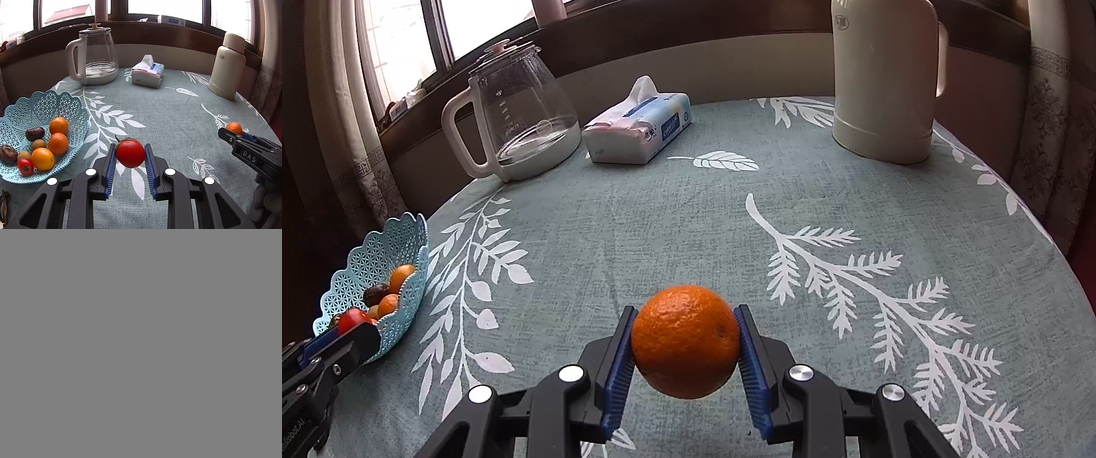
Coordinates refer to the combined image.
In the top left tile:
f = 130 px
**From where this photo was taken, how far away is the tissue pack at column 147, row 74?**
The depth is 39.5 centimeters.

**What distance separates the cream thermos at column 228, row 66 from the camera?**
Close to 35.9 centimeters.

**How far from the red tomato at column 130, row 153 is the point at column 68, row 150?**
14.6 centimeters or so.

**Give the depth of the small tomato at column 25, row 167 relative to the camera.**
11.9 centimeters, roughly.

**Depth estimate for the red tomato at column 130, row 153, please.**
The camera is 10.4 centimeters from the red tomato at column 130, row 153.

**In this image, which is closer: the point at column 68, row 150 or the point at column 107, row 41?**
The point at column 68, row 150 is closer.

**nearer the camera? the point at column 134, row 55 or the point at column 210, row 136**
I'd say the point at column 210, row 136.

